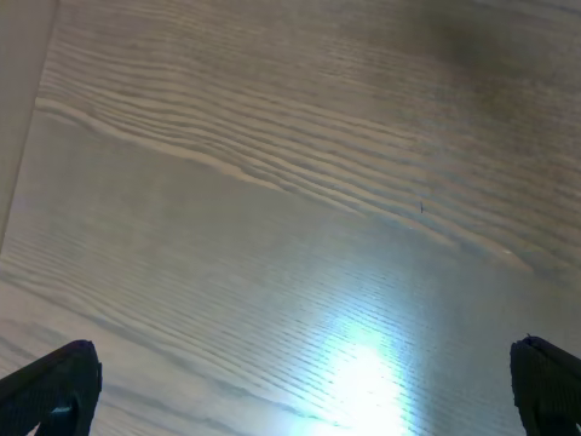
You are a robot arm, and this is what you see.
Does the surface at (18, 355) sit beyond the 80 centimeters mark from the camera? no
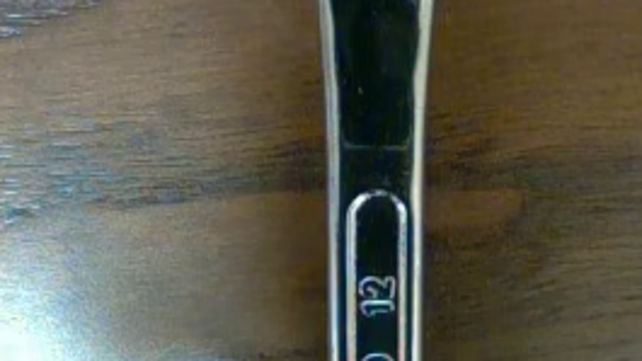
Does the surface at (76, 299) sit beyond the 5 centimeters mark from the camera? yes
